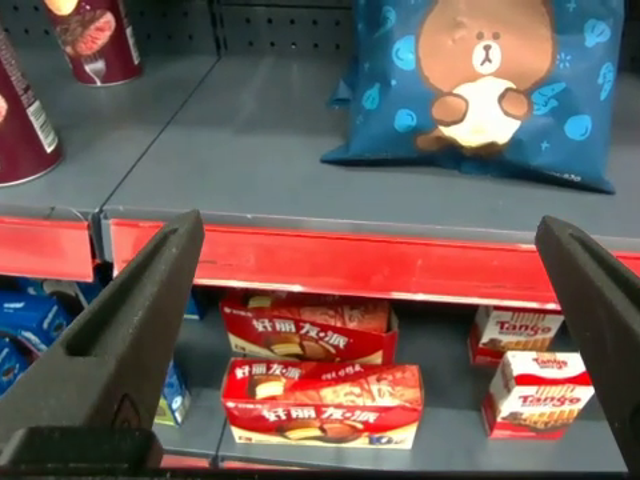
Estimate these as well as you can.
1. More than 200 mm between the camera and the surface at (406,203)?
yes
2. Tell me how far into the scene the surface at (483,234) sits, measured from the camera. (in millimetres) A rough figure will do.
268 mm
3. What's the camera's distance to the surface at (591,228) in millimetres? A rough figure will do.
267 mm
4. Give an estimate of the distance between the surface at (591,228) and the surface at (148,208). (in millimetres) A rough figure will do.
286 mm
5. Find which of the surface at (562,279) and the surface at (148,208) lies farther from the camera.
the surface at (148,208)
